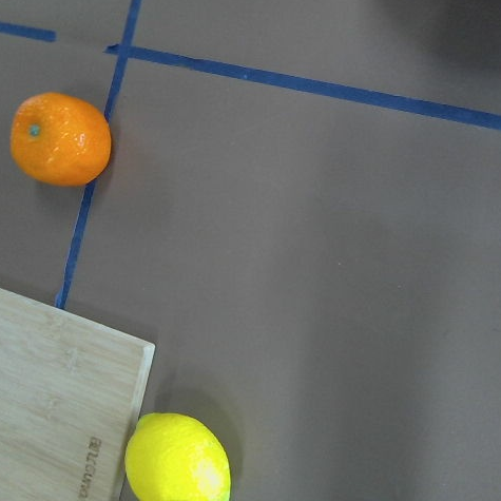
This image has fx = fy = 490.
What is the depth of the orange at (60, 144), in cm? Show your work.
Real size ≈ 7.0 cm
Endpoints: (52, 185), (70, 96)
Apparent size = √((70 - 52)² + (185 - 96)²) = 91 px
Distance from the camera = focal length · real size / apparent size = 490 · 7.0 / 91 = 37.7 cm
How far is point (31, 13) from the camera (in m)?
0.438
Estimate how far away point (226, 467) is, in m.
0.363
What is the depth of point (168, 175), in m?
0.402
